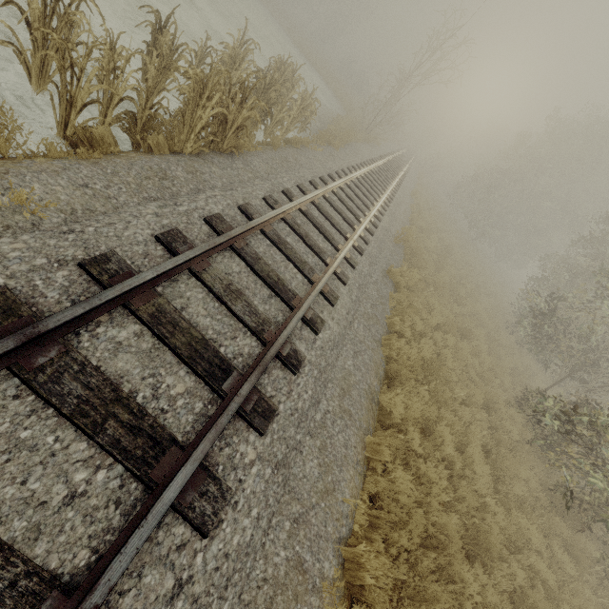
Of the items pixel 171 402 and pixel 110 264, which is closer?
pixel 171 402

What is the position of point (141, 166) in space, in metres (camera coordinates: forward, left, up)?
(4.58, 2.46, 2.07)

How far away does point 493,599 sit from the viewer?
4.48m

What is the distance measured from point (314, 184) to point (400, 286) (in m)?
3.99

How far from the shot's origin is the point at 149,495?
2.32 metres

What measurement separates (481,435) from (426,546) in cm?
420

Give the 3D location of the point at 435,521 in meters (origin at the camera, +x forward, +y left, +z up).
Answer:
(4.92, -2.11, -3.51)

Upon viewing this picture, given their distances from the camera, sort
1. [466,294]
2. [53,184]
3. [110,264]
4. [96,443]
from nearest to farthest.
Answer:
[96,443] < [110,264] < [53,184] < [466,294]

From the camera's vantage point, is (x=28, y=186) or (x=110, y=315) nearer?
(x=110, y=315)

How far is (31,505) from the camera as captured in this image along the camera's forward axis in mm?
1906

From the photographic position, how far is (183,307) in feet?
11.4

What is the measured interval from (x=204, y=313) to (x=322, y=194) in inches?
243

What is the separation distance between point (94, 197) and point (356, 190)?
9.51 metres

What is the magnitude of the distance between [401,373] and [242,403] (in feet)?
14.3

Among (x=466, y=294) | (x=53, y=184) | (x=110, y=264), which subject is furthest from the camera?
(x=466, y=294)

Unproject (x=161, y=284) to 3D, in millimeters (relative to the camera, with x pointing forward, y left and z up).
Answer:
(3455, 1625, 221)

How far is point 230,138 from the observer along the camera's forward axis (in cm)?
678

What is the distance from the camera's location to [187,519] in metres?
2.35

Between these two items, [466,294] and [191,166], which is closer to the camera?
[191,166]

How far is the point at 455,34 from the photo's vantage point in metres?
19.7

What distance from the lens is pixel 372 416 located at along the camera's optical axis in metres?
5.18

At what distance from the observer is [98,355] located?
2.62 meters

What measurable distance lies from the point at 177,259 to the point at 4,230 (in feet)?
4.92
